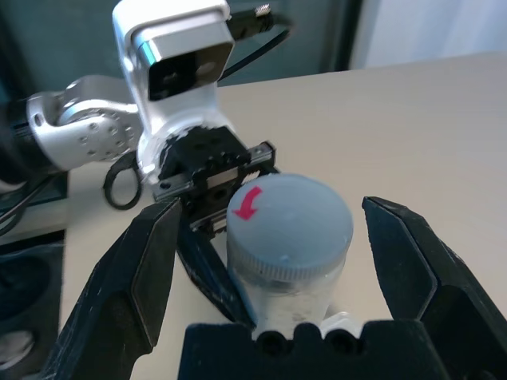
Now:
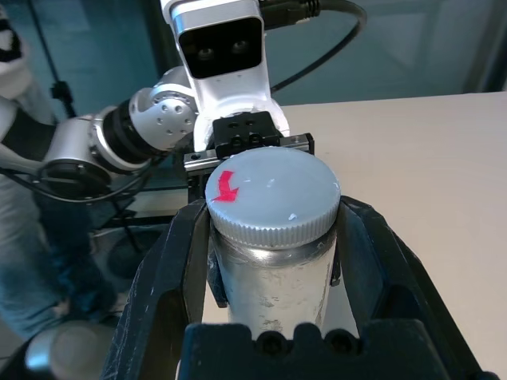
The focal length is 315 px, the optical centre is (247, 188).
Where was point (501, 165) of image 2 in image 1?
[370, 136]
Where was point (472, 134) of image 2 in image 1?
[344, 111]
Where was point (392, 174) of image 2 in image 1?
[291, 154]
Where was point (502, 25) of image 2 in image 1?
[339, 14]
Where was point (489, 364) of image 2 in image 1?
hidden
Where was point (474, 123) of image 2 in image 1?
[343, 101]
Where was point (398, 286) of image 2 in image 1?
on the gripper
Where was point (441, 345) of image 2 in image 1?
on the gripper
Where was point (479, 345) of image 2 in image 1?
hidden
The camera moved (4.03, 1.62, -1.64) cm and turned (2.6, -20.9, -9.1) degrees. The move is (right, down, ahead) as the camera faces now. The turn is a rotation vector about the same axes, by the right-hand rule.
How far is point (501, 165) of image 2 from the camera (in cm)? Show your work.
Match in image 1: (370, 136)
Lens distortion: too large to triangulate
Depth ≈ 49.0 cm
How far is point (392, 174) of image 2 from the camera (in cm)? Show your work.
Match in image 1: (291, 154)
Lens distortion: small
Without the rotation = (291, 154) rotated by (-2.6, 20.9, 9.1) degrees = (424, 183)
Disparity in x = 424 − 392 = 32 px
Pixels from centre = 424 − 247 = 177 px
Depth = (focal length × move right − pixels from centre × move ahead) ÷ disparity = (315 × 4.03 − 177 × (-1.64)) ÷ 32 = (1269.45 − (-290.28)) ÷ 32 = 1559.73 ÷ 32 = 48.7 cm
